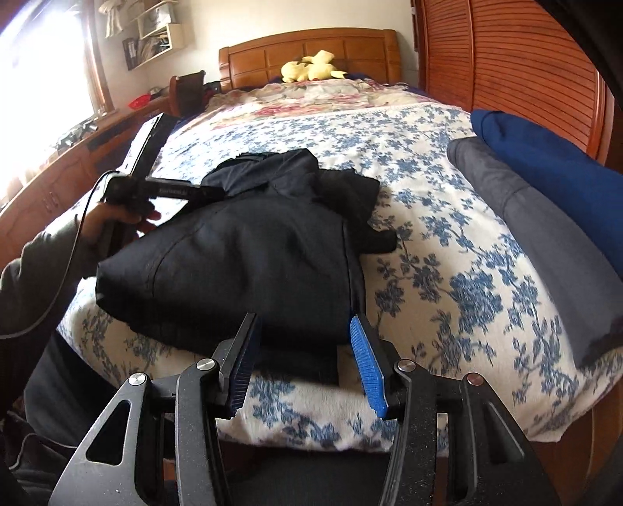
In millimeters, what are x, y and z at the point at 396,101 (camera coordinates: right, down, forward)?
(360, -616, 743)

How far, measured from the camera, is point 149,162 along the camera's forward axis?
8.80 inches

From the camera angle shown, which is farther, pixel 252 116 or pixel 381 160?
pixel 252 116

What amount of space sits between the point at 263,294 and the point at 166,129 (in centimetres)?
24.5

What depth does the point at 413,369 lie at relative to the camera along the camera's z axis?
0.070 m

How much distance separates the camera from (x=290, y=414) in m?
0.136

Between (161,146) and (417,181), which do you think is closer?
(161,146)

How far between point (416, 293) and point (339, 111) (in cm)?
75.8

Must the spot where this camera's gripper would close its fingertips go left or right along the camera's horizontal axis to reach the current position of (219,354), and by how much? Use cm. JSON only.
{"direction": "left", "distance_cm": 3.4}

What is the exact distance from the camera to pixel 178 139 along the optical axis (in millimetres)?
868

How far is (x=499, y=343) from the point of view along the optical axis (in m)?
0.126

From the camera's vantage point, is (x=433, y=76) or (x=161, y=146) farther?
(x=433, y=76)

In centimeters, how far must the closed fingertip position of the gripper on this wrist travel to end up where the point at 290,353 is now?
2.7

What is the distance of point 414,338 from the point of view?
0.150 meters

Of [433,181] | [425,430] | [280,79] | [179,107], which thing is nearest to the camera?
[425,430]

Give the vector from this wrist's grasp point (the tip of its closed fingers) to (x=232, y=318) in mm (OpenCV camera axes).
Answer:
(-43, -1, 2)

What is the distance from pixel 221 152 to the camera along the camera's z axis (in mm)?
591

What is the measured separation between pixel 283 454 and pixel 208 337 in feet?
0.351

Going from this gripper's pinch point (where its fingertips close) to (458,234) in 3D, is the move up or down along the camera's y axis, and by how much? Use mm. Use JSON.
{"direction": "up", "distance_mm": 64}

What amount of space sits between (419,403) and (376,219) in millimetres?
248

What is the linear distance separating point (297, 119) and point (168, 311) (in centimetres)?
78.8

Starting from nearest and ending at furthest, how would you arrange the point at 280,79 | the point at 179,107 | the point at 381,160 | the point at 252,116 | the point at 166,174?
the point at 381,160 → the point at 166,174 → the point at 252,116 → the point at 179,107 → the point at 280,79

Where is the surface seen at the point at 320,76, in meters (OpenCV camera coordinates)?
(0.111, -1.279, 1.325)

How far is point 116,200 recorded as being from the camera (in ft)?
0.662

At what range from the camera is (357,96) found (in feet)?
3.373

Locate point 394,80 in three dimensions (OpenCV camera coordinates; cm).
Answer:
(70.8, -139.2, 139.9)

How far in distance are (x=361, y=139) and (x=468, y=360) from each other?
0.519 metres
